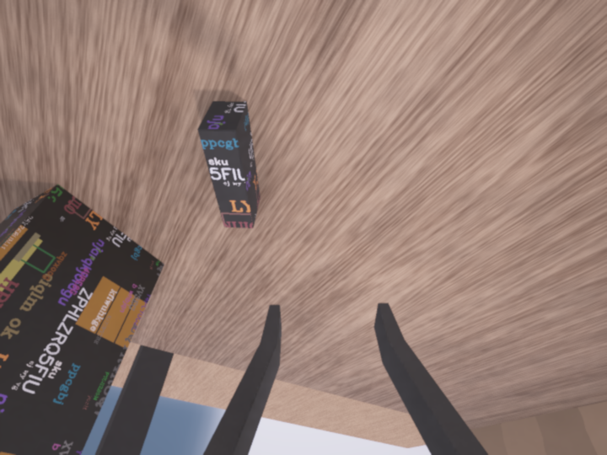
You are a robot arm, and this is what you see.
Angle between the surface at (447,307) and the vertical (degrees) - 90°
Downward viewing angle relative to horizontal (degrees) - 43°
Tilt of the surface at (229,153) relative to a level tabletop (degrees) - 0°
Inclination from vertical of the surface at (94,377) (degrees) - 0°
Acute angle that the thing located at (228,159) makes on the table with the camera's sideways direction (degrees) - 89°
